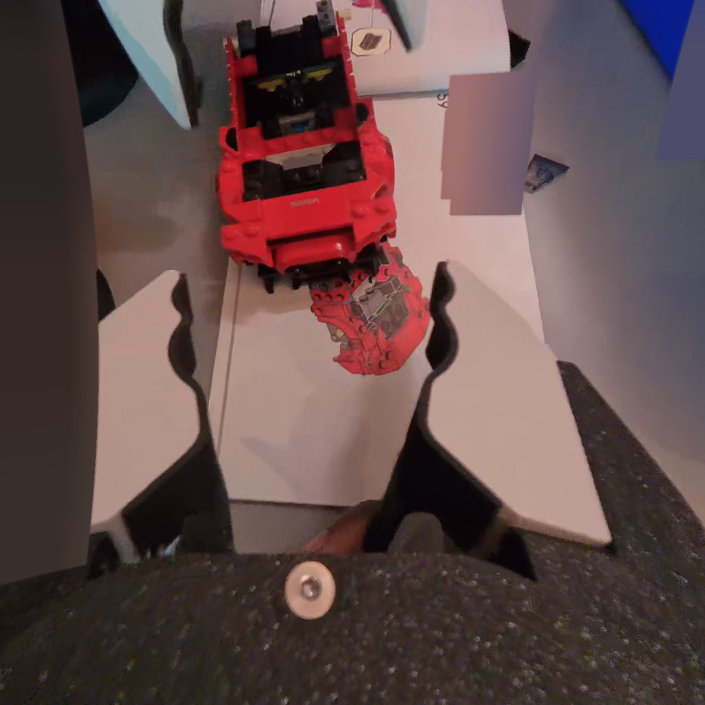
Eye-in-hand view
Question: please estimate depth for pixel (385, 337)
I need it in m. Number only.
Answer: 0.171

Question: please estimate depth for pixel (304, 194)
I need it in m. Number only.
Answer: 0.150

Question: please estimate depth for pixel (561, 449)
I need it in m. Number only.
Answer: 0.076

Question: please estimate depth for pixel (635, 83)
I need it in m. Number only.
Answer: 0.195

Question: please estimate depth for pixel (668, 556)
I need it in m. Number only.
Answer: 0.064

